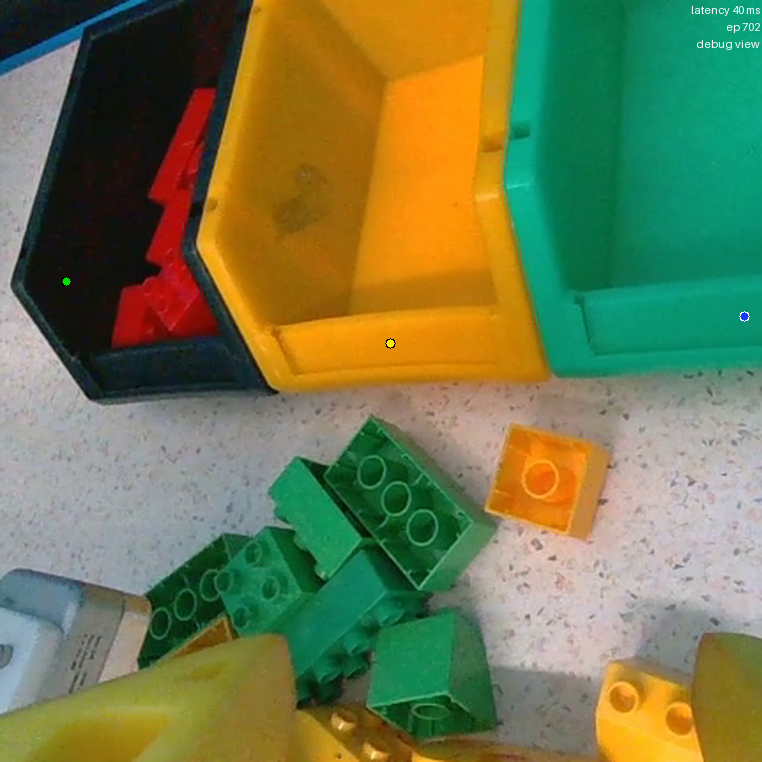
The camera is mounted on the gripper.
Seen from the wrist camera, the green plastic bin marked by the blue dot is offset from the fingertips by 7.2 centimetres to the right.
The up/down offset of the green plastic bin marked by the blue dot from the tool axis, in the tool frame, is 1.0 centimetres up.
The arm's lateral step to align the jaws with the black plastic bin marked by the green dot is 19.6 centimetres to the left.
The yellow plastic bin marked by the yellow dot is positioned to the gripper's left.
